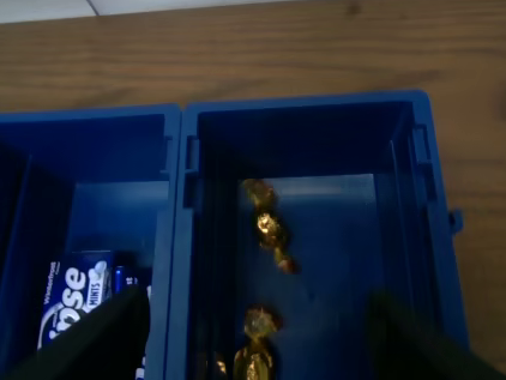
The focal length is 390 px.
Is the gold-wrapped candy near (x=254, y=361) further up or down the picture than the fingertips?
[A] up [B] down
B
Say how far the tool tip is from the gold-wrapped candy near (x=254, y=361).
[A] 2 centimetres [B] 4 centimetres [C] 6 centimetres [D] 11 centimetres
D
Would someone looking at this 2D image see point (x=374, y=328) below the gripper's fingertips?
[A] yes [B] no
A
